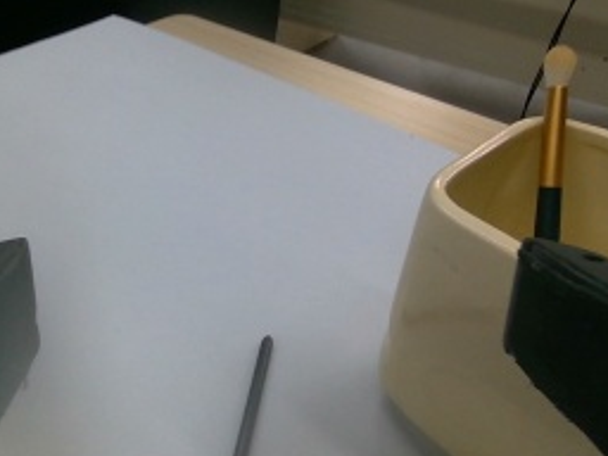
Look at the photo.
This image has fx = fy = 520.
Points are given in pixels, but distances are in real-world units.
The segment joining point (x=556, y=421) and point (x=533, y=41) has a length of 53.6 inches.
In this photo, of point (x=352, y=393) and point (x=533, y=41), the more distant one is point (x=533, y=41).
Point (x=115, y=345) sits 9.5 inches from the camera.
When point (x=271, y=293) and point (x=96, y=390) are compared by camera distance, the farther is point (x=271, y=293).
The distance from the camera to point (x=300, y=210) is 13.0 inches.
The 3D distance between point (x=96, y=390) and point (x=271, y=293) comes to 4.0 inches.
The estimated depth of point (x=556, y=421) from the camera is 6.5 inches.
The estimated distance from point (x=300, y=210) to point (x=352, y=393) is 5.1 inches.
